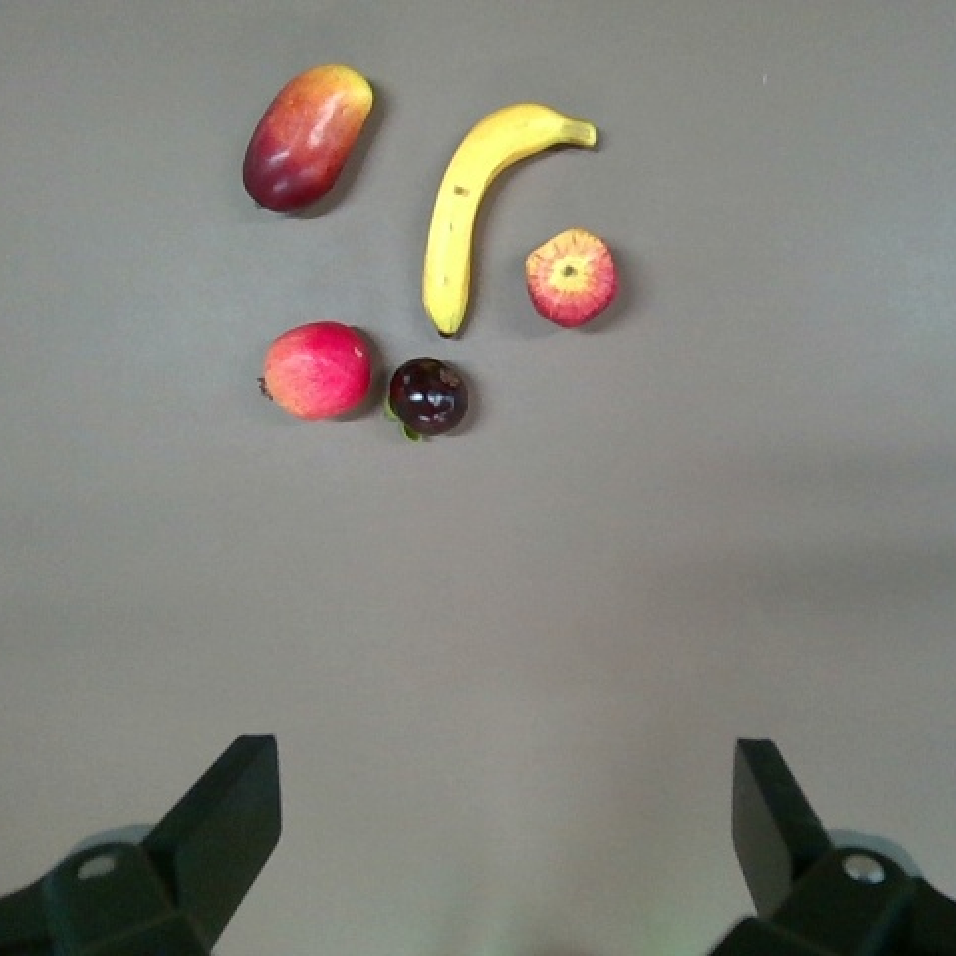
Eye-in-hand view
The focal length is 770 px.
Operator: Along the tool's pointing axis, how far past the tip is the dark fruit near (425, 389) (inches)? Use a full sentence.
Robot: The axial distance from the jaws to the dark fruit near (425, 389) is 16.8 inches.
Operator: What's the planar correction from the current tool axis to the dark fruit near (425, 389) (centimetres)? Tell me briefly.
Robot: It's 8.7 centimetres left and 9.8 centimetres up.
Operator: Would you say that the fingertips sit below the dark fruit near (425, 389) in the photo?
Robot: Yes.
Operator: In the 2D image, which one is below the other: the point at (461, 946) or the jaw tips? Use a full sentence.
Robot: In the 2D image, the point at (461, 946) is below the jaw tips.
